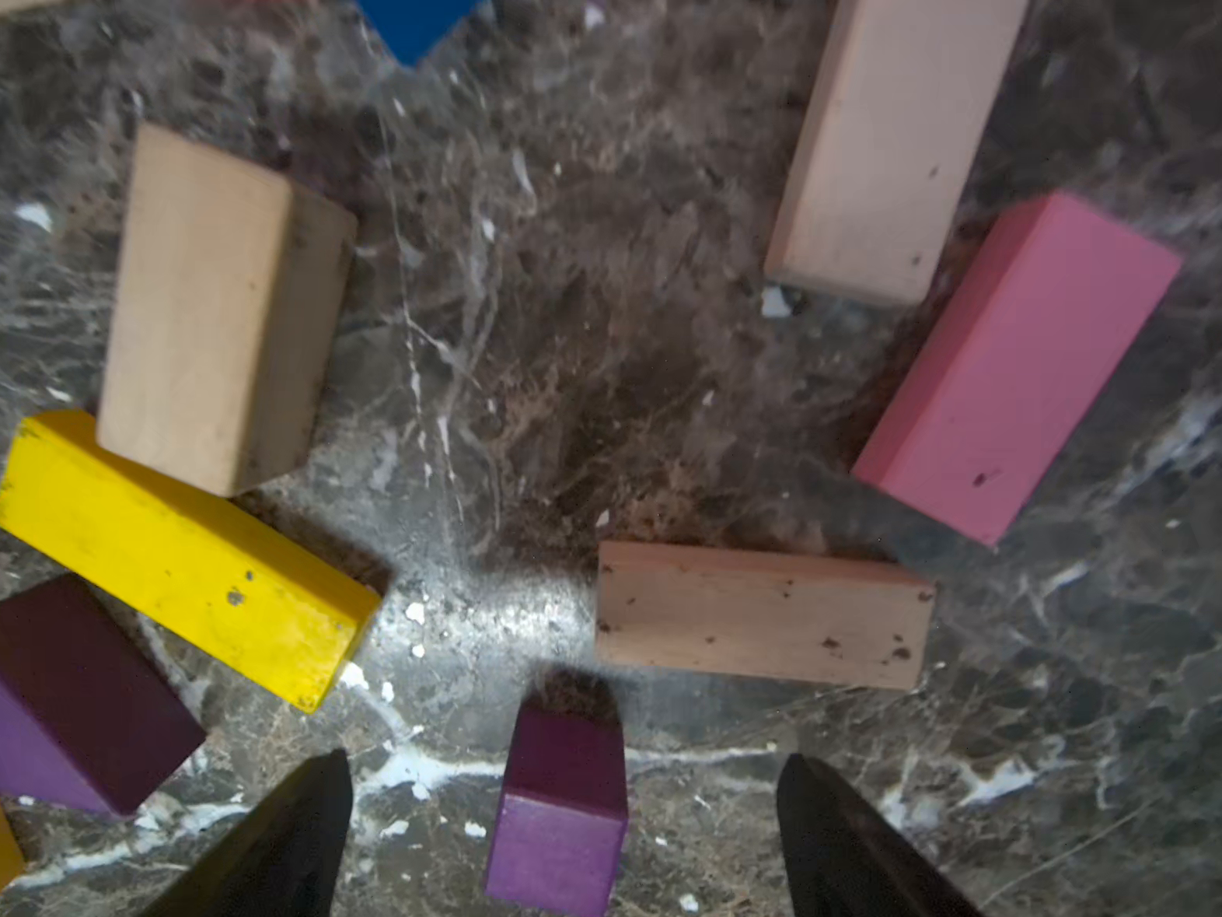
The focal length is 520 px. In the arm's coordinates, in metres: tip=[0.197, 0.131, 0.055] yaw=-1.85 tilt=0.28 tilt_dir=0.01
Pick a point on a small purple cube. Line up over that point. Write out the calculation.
Small purple cube: at (558, 806)
Going straight down, the gripper lands at: (579, 646)
Offset right in the picture ~ -0.003 m
Offset up in the picture ~ -0.022 m
Picture right, in the arm's axes = (cos(yaw), sin(yaw)) = (cos(-1.85), sin(-1.85)) = (-0.276, -0.961)
Picture up, in the arm's axes = (-sin(yaw), cos(yaw)) = (0.961, -0.276)
Move = offset right * picture right + offset up * picture up = -0.003 * (-0.276, -0.961) + (-0.022) * (0.961, -0.276) = (-0.020, 0.009) m
New position = tip + move = (0.197, 0.131) + (-0.020, 0.009) = (0.177, 0.140) m
Distance to move = sqrt((-0.020)**2 + 0.009**2) = 0.022 m
Lined up before moving (within 0.02 m)? 0.022 >= 0.02, so no
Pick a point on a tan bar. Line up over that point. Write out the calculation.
Tan bar: at (762, 615)
Going straight down, the gripper lands at: (579, 646)
Offset right in the picture ~ 0.042 m
Offset up in the picture ~ 0.015 m
Picture right, in the arm's axes = (cos(yaw), sin(yaw)) = (cos(-1.85), sin(-1.85)) = (-0.276, -0.961)
Picture up, in the arm's axes = (-sin(yaw), cos(yaw)) = (0.961, -0.276)
Move = offset right * picture right + offset up * picture up = 0.042 * (-0.276, -0.961) + 0.015 * (0.961, -0.276) = (0.003, -0.045) m
New position = tip + move = (0.197, 0.131) + (0.003, -0.045) = (0.200, 0.086) m
Distance to move = sqrt(0.003**2 + (-0.045)**2) = 0.045 m
Lined up before moving (within 0.02 m)? 0.045 >= 0.02, so no
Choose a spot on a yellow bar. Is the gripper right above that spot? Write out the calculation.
Yellow bar: at (184, 558)
Going straight down, the gripper lands at: (579, 646)
Offset right in the picture ~ -0.096 m
Offset up in the picture ~ 0.024 m
Picture right, in the arm's axes = (cos(yaw), sin(yaw)) = (cos(-1.85), sin(-1.85)) = (-0.276, -0.961)
Picture up, in the arm's axes = (-sin(yaw), cos(yaw)) = (0.961, -0.276)
Move = offset right * picture right + offset up * picture up = -0.096 * (-0.276, -0.961) + 0.024 * (0.961, -0.276) = (0.050, 0.086) m
New position = tip + move = (0.197, 0.131) + (0.050, 0.086) = (0.247, 0.217) m
Distance to move = sqrt(0.050**2 + 0.086**2) = 0.099 m
Lined up (within 0.02 m)? 0.099 >= 0.02, so no
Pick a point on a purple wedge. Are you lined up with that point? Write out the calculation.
Purple wedge: at (63, 694)
Going straight down, the gripper lands at: (579, 646)
Offset right in the picture ~ -0.130 m
Offset up in the picture ~ -0.009 m
Picture right, in the arm's axes = (cos(yaw), sin(yaw)) = (cos(-1.85), sin(-1.85)) = (-0.276, -0.961)
Picture up, in the arm's axes = (-sin(yaw), cos(yaw)) = (0.961, -0.276)
Move = offset right * picture right + offset up * picture up = -0.130 * (-0.276, -0.961) + (-0.009) * (0.961, -0.276) = (0.027, 0.127) m
New position = tip + move = (0.197, 0.131) + (0.027, 0.127) = (0.224, 0.258) m
Distance to move = sqrt(0.027**2 + 0.127**2) = 0.130 m
Lined up (within 0.02 m)? 0.130 >= 0.02, so no
